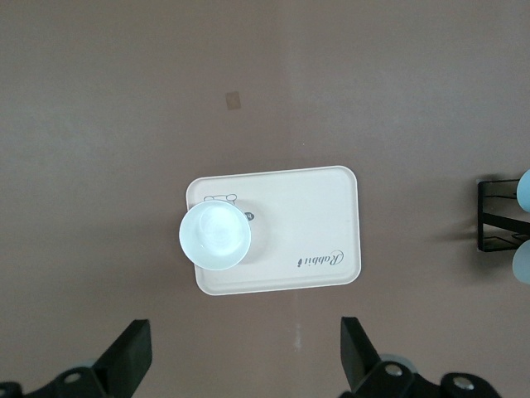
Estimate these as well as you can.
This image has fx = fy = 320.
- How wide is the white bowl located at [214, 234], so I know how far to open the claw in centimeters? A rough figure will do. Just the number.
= 12
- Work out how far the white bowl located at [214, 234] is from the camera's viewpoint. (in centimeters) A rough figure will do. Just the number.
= 57
